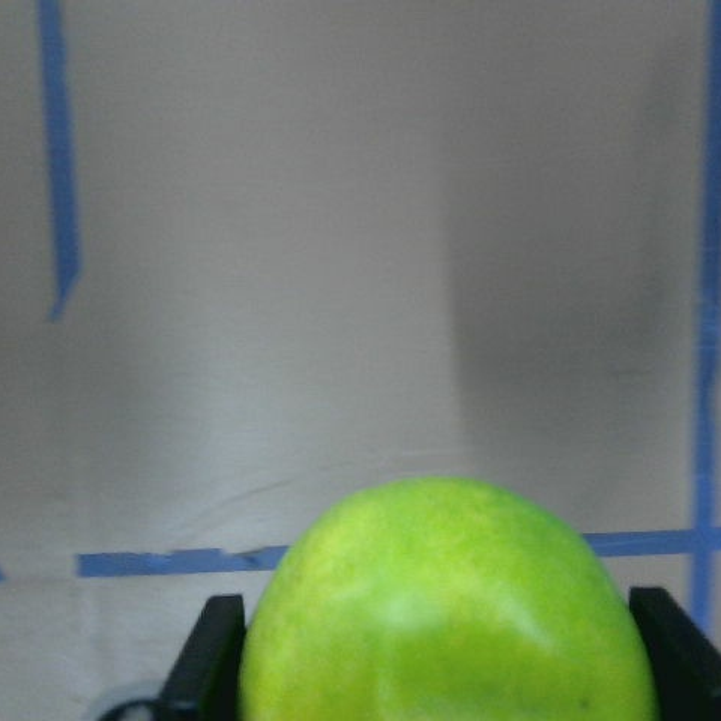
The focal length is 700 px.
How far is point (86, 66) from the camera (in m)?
0.26
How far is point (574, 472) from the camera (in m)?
0.28
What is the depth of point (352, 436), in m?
0.28
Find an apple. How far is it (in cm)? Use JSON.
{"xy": [436, 600], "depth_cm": 14.8}
